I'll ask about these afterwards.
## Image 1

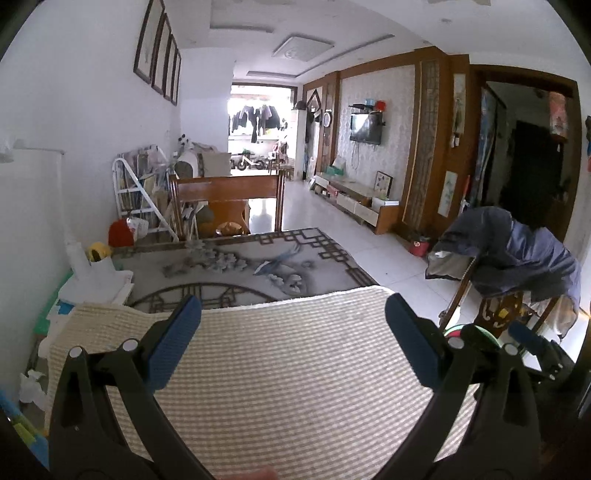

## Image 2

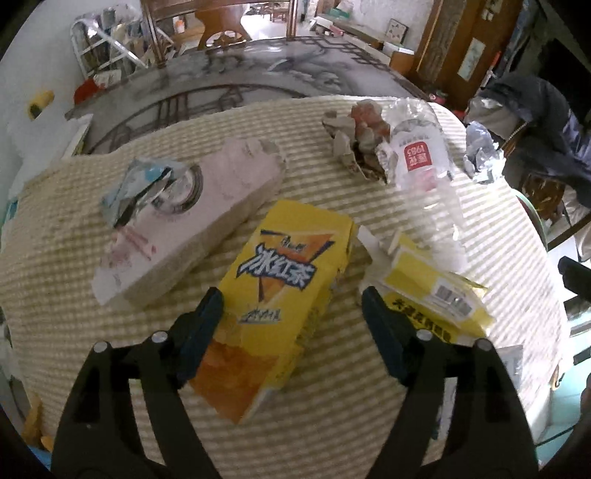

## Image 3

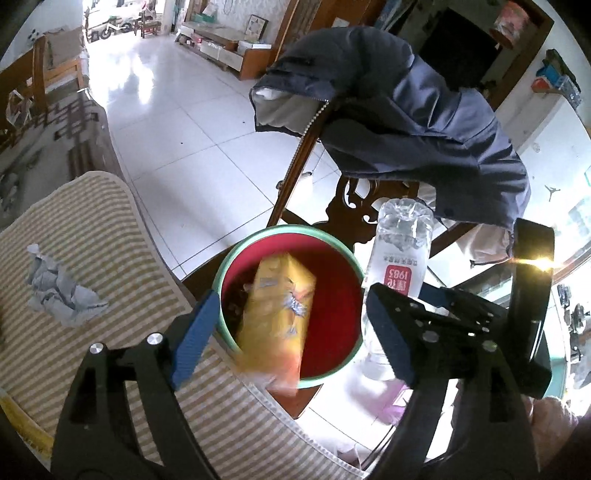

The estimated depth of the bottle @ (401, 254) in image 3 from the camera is 177 mm.
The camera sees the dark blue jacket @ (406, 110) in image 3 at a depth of 278 mm.
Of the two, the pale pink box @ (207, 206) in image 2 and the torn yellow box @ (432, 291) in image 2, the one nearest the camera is the torn yellow box.
